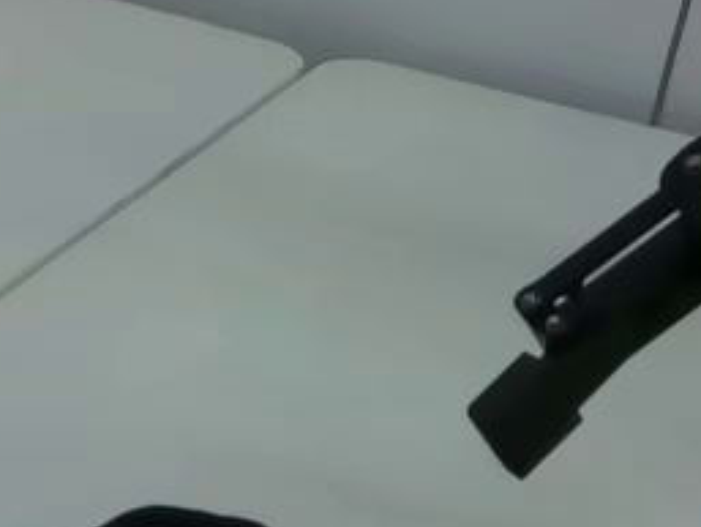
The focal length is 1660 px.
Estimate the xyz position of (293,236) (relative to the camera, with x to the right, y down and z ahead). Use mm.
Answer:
(-22, -11, 640)

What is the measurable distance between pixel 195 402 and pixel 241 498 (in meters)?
0.051

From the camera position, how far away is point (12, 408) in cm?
50.3

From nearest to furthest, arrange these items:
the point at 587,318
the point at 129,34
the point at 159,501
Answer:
the point at 587,318
the point at 159,501
the point at 129,34

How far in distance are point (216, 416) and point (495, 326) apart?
0.126 m

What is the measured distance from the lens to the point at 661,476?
0.526 metres

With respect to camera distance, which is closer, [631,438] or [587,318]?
[587,318]

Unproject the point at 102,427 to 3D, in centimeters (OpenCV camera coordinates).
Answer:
(-7.5, 5.0, 50.2)

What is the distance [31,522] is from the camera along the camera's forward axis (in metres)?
0.453

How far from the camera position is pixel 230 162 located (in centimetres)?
69.1

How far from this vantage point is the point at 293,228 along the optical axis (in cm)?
64.5

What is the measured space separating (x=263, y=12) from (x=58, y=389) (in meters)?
0.370

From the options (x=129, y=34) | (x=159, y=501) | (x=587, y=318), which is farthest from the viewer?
(x=129, y=34)

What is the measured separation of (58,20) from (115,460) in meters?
0.375

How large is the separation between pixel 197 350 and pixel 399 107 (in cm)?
25.5

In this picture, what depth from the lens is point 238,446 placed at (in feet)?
1.656

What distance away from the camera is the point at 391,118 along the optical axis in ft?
2.500

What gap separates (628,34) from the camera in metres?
0.797

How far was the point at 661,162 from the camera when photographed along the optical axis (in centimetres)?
75.8

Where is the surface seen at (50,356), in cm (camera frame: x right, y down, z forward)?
(-9.7, 3.0, 53.3)

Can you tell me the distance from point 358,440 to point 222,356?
0.061 meters

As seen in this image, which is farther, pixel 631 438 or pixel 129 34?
pixel 129 34
